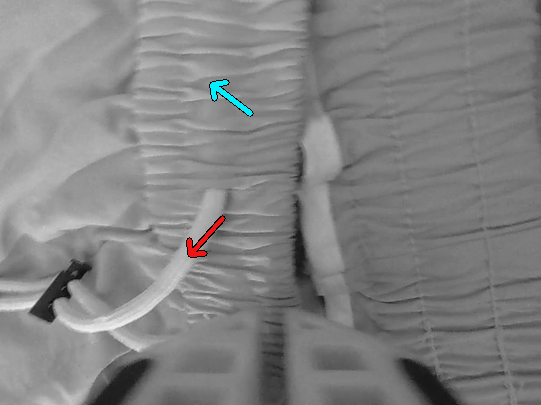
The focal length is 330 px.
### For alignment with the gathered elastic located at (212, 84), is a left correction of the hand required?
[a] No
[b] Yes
b

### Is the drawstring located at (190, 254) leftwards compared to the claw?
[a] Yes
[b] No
a

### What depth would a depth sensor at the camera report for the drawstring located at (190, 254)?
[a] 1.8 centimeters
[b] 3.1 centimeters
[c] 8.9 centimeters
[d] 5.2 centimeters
c

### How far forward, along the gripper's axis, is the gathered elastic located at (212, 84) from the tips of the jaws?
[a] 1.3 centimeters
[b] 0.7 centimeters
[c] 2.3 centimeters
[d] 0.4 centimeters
c

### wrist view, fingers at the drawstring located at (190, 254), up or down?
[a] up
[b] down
a

